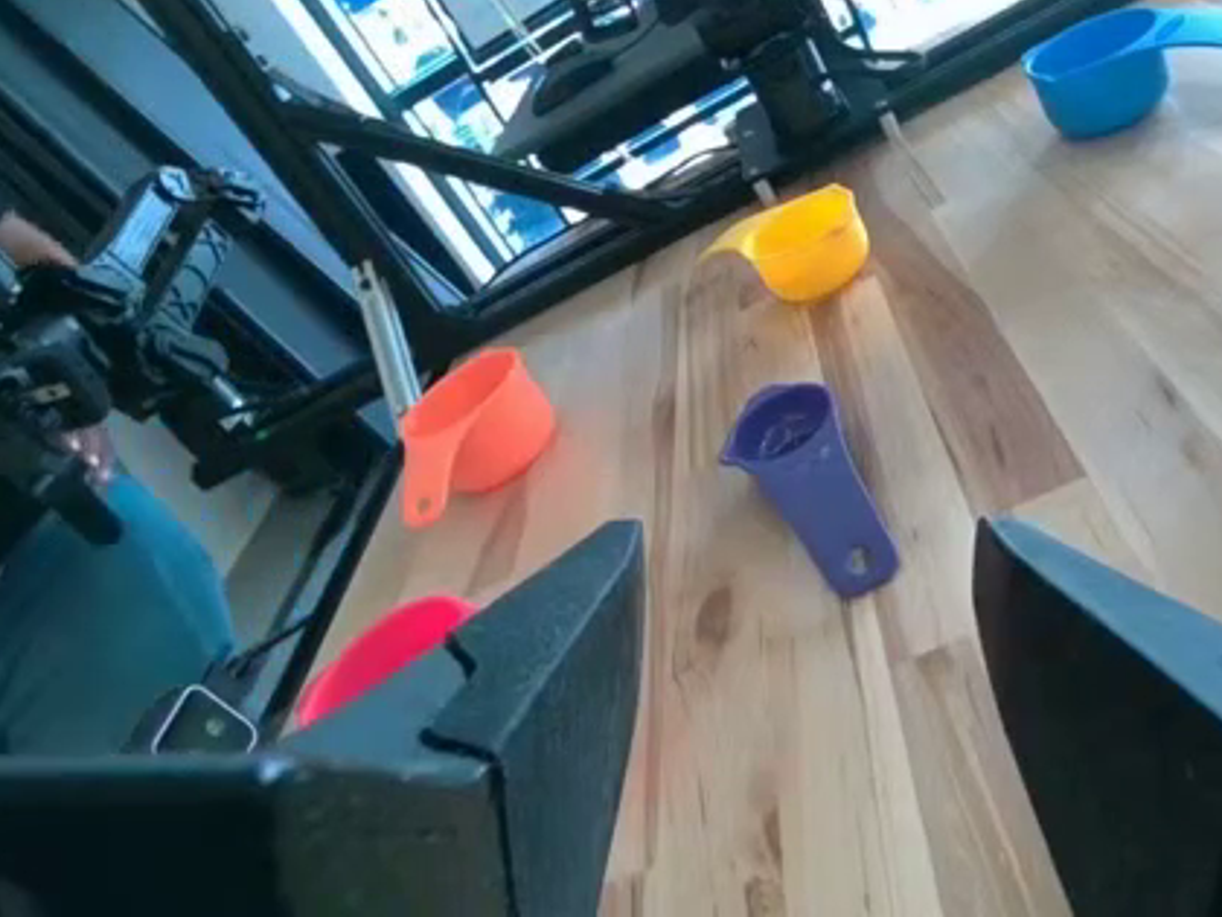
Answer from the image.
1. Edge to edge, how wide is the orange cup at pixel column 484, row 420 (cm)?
9.8 cm
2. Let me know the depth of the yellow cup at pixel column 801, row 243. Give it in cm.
58.7 cm
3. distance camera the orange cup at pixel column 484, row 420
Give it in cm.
55.7 cm
